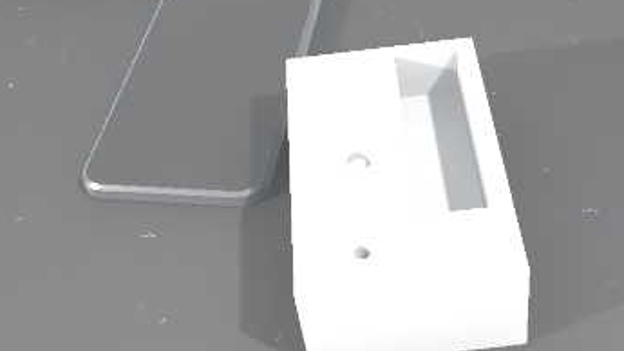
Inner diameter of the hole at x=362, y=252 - 5 mm
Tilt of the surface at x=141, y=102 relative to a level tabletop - 0°
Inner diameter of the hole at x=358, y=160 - 9 mm
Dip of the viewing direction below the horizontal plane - 47°
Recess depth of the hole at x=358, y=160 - 4 mm
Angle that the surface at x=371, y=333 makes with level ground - 90°
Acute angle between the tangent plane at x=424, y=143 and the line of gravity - 90°
